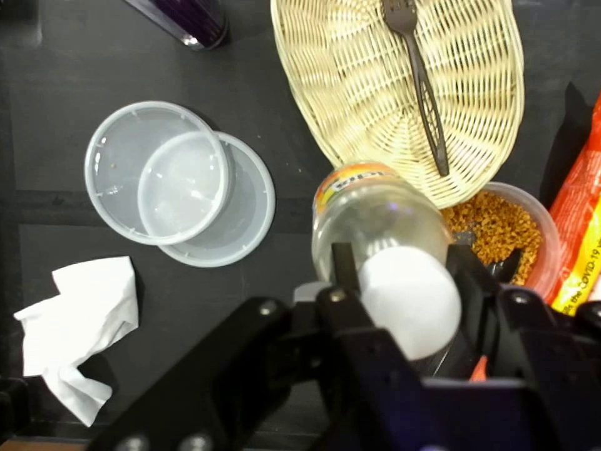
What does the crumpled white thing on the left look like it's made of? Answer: It looks like soft paper, such as a tissue or napkin.
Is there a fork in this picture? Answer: Yes, there is.
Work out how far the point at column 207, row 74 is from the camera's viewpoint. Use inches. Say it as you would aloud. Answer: Fifteen inches
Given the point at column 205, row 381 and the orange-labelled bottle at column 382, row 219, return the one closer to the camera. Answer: The point at column 205, row 381
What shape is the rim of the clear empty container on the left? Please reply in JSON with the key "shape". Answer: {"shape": "round"}
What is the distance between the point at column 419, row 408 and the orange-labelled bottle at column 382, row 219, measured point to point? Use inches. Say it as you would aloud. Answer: Four inches
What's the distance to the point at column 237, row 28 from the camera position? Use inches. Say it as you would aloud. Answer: Fifteen inches
